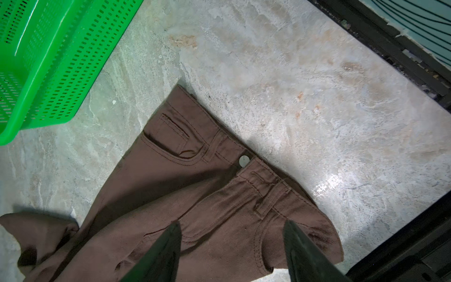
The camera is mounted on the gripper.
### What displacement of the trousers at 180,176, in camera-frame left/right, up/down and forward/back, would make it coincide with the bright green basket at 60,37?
left: 12.8 cm / up: 17.7 cm / back: 6.9 cm

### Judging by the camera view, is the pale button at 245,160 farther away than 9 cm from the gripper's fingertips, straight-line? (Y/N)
Y

